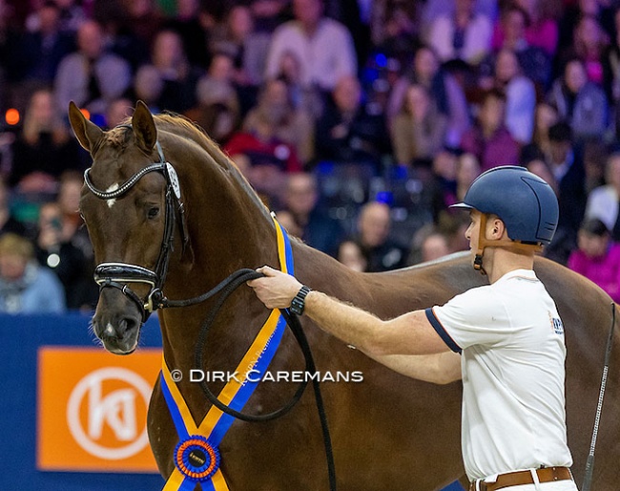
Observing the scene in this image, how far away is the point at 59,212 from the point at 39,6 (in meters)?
6.59

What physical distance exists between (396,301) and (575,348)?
3.58 ft

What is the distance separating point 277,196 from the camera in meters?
17.2

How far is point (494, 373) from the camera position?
21.5 ft

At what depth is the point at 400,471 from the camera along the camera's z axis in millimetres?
9016

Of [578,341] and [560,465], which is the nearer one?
[560,465]

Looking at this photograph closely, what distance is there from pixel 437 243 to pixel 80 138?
7.29 metres

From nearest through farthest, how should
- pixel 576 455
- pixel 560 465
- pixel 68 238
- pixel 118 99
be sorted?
pixel 560 465 < pixel 576 455 < pixel 68 238 < pixel 118 99

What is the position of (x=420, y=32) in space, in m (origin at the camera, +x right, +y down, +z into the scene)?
(1.19, -2.30, 22.09)

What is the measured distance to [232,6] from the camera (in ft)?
74.3

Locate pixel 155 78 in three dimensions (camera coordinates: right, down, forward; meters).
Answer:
(-1.54, -1.65, 20.34)

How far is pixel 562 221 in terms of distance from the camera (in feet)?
58.4

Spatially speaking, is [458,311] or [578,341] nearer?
[458,311]

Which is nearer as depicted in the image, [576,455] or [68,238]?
[576,455]

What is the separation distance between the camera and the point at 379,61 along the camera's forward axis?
21656 mm

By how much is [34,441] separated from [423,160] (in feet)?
24.7

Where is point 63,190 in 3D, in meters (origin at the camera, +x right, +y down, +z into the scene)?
(-2.02, -0.45, 16.80)

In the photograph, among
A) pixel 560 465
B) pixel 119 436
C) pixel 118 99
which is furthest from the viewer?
pixel 118 99

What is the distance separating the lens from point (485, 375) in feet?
21.7

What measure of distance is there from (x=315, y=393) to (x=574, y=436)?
78.6 inches

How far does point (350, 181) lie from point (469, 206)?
37.2 feet

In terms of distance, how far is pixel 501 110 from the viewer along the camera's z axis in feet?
66.0

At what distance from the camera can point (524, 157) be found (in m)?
19.0
